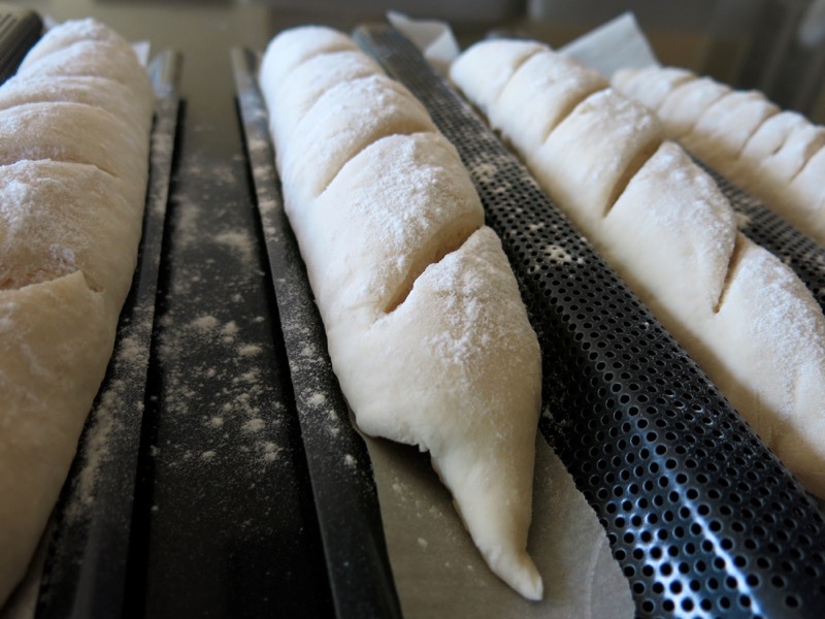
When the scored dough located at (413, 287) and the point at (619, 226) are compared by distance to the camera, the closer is the scored dough located at (413, 287).
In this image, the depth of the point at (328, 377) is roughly 253 millimetres.
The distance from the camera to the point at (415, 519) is 224 millimetres.
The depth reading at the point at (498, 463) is 224 millimetres.
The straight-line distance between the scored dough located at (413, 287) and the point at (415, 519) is 74 millimetres.
